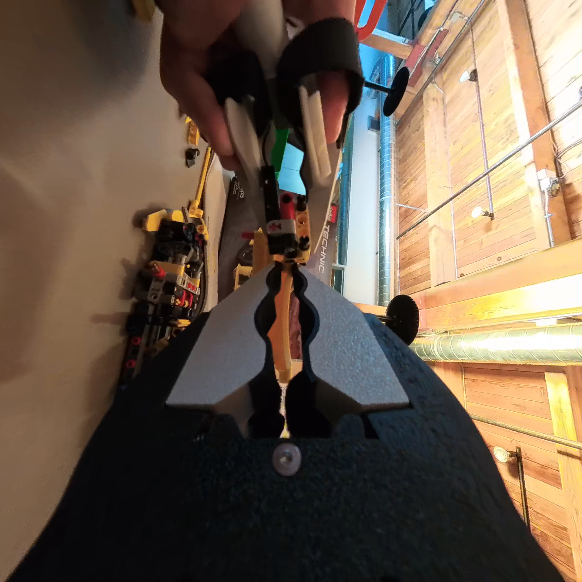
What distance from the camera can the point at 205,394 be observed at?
66mm

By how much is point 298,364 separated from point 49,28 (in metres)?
0.54

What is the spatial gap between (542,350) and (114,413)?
2230mm

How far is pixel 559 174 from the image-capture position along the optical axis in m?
2.35

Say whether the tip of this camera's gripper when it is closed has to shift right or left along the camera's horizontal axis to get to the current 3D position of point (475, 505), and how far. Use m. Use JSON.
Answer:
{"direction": "right", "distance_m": 0.035}

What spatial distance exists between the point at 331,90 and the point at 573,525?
2.91 metres

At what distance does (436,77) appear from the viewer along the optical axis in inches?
170.89

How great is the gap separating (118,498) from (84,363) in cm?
11.6

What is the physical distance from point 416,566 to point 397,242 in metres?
5.29

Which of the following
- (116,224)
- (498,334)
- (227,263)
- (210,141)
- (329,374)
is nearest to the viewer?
(329,374)

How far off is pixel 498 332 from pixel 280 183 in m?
3.52

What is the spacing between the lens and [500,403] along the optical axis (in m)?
2.48

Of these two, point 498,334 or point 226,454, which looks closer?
point 226,454

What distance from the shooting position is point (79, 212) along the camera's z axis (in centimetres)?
10.9

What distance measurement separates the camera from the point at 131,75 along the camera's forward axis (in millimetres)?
131

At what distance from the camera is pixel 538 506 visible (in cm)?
208.0

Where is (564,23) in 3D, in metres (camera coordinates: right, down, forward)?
(2.798, -2.739, 2.497)

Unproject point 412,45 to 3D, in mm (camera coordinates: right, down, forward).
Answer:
(2065, -4158, 4143)

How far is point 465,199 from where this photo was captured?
11.270 ft

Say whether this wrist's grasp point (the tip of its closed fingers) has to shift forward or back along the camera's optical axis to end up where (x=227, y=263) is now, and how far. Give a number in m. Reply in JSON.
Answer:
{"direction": "forward", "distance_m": 0.376}

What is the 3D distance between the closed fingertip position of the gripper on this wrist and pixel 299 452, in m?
0.11

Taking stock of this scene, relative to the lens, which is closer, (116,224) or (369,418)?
(369,418)

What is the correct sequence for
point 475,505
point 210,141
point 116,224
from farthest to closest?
point 116,224
point 210,141
point 475,505

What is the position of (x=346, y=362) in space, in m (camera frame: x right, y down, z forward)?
(0.017, 0.022, 0.075)

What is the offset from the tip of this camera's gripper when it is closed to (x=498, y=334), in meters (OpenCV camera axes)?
(1.560, 0.340, 1.682)

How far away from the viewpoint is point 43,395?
0.10 m

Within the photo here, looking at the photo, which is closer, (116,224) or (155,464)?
(155,464)
